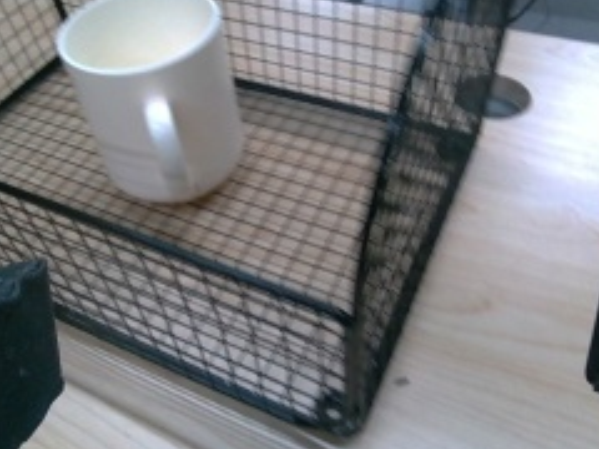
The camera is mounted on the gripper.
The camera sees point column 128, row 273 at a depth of 291 millimeters.
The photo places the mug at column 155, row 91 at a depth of 248 millimeters.
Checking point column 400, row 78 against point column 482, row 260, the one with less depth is point column 482, row 260.
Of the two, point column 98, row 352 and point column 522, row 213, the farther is point column 522, row 213.
